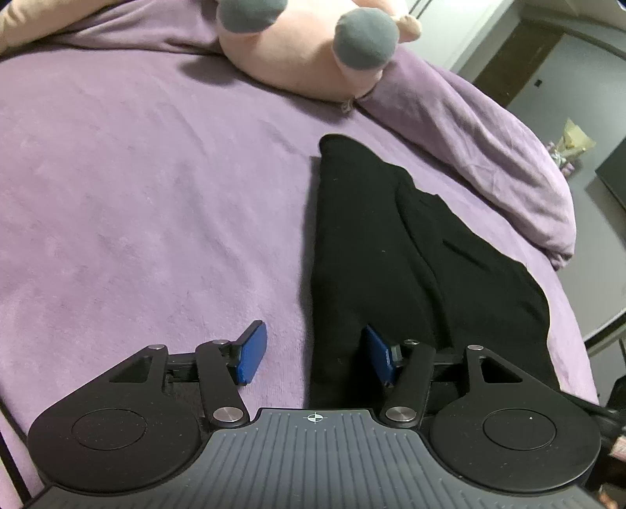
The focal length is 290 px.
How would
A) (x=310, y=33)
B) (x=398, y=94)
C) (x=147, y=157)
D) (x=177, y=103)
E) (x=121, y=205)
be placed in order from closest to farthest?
1. (x=121, y=205)
2. (x=147, y=157)
3. (x=177, y=103)
4. (x=310, y=33)
5. (x=398, y=94)

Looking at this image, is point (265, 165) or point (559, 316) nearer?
point (265, 165)

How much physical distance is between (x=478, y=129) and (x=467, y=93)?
3.40 inches

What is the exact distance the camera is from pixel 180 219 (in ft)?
0.569

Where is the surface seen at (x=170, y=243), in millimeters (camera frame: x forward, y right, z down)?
(159, -86, -8)

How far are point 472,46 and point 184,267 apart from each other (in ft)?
7.289

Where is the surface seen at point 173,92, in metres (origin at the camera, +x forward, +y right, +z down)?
(0.266, -0.161, -0.187)

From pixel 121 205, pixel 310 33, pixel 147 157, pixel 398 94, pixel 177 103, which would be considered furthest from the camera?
pixel 398 94

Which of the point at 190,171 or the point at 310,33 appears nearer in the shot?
the point at 190,171

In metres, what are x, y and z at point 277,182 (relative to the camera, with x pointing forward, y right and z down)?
(0.248, -0.032, -0.065)

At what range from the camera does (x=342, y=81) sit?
1.235 ft

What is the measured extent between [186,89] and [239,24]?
0.366 ft

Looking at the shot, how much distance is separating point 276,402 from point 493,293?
0.763 feet

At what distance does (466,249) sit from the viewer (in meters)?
0.271

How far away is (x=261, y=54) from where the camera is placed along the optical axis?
0.343 m

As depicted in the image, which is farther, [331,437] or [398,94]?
[398,94]

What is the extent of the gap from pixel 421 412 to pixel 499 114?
619mm

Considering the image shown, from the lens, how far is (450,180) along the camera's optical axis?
472 millimetres

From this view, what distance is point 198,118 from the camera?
255mm

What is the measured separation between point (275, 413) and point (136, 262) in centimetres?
12.2

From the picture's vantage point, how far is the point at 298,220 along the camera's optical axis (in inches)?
9.02

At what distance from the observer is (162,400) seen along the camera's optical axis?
0.060m

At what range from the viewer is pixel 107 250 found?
0.434 feet
